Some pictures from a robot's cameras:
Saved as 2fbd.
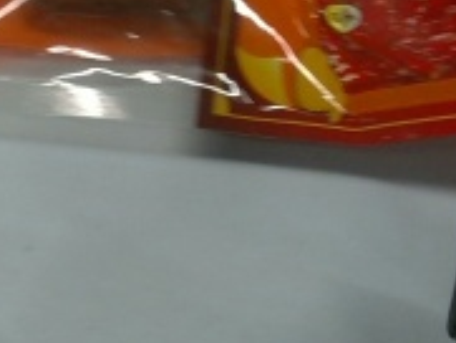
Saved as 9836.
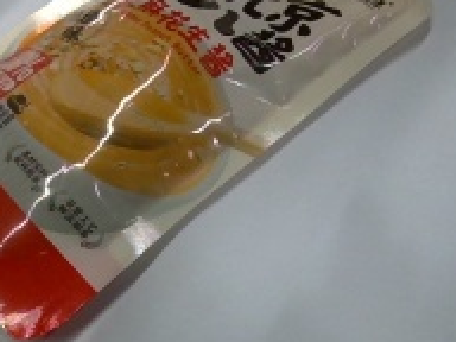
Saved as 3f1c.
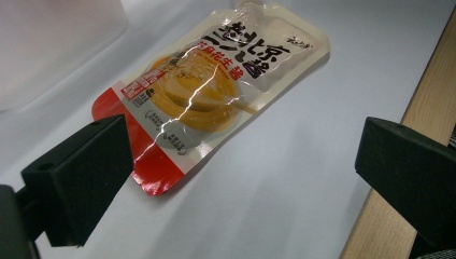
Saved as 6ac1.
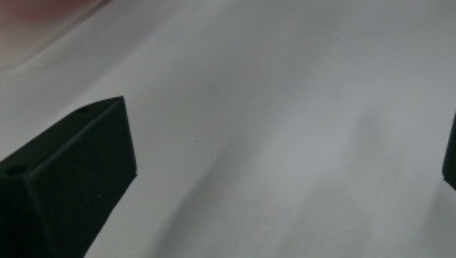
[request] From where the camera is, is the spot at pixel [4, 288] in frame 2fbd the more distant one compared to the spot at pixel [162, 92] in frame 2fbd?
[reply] no
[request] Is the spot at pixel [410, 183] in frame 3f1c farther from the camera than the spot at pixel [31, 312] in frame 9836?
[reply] no
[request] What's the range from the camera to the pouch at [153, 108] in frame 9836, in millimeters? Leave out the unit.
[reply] 142
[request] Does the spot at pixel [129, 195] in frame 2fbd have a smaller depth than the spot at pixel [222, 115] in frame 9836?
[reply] yes
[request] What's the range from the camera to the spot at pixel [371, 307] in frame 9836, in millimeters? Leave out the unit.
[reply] 128
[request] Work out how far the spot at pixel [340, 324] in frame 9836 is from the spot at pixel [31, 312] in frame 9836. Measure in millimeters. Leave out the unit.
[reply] 75
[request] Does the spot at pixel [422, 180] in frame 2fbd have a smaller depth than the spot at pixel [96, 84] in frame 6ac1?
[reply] yes
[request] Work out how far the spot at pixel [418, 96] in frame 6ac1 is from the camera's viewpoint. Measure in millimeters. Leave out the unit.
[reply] 134
